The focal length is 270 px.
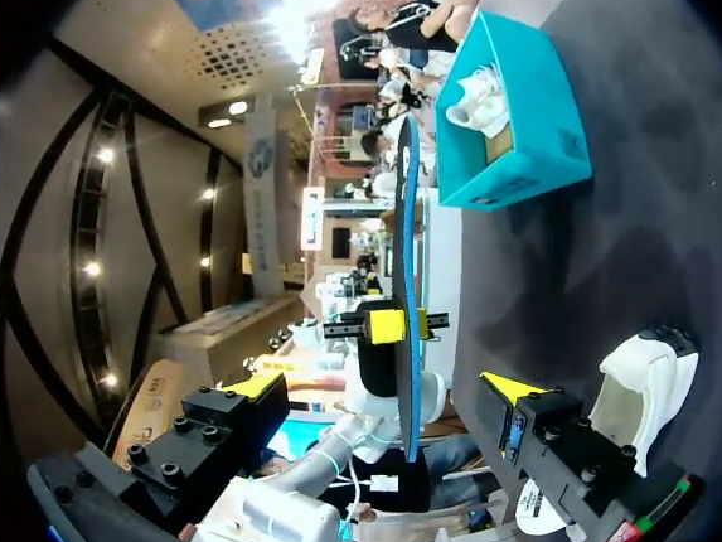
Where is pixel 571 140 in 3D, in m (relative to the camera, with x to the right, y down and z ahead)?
(0.278, -0.183, 0.241)

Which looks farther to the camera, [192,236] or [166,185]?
[192,236]

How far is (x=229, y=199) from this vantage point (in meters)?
6.691

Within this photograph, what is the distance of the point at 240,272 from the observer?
735.5 cm

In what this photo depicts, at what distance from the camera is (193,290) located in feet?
18.769

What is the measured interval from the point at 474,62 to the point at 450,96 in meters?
0.146

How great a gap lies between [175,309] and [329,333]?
21.772 feet

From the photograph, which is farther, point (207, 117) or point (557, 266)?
point (207, 117)

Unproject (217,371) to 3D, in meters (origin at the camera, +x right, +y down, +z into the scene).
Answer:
(-2.917, 1.953, 4.485)

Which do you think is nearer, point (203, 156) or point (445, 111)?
point (445, 111)

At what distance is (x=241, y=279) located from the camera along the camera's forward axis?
7.372 meters

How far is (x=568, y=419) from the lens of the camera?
2.14 inches

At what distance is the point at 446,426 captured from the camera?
1724mm

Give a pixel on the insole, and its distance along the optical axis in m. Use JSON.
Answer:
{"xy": [406, 261], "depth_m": 0.163}

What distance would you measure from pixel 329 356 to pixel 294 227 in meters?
6.031

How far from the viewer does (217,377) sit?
14.498 feet

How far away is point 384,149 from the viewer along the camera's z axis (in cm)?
220.3

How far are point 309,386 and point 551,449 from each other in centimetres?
497.2
